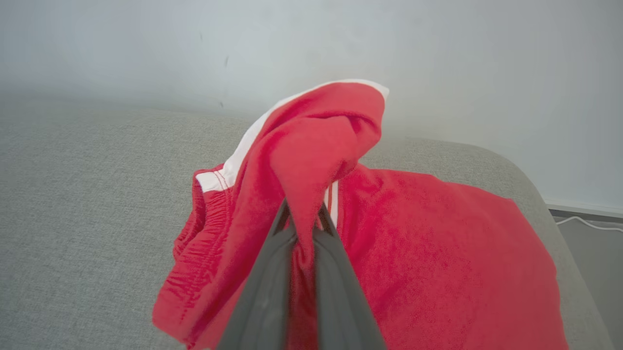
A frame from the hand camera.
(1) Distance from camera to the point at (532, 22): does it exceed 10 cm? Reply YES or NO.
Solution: YES
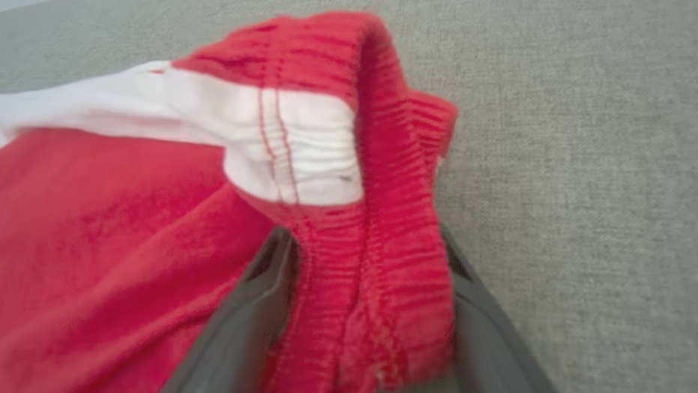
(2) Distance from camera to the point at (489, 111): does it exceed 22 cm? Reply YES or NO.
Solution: NO
